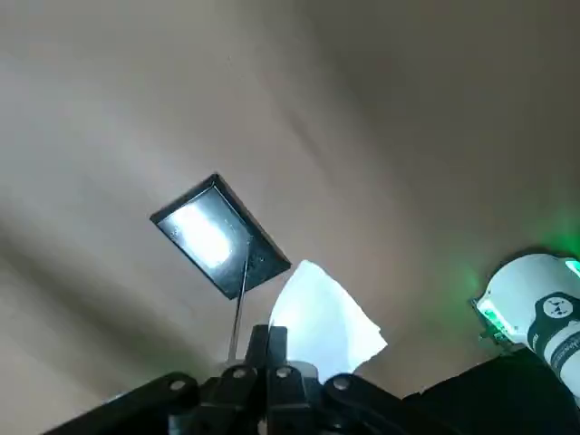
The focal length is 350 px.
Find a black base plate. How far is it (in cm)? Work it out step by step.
Pixel: (205, 234)
Opposite edges: (183, 195), (256, 286)
Apparent span = √((256 - 183)² + (286 - 195)²) = 117 px
Real span ≈ 20.3 cm
Distance = focal length · real span / apparent span = 350 · 20.3 / 117 = 60.7 cm
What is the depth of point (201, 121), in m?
0.489
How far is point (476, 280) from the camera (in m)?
0.658
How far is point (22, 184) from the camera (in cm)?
52.1
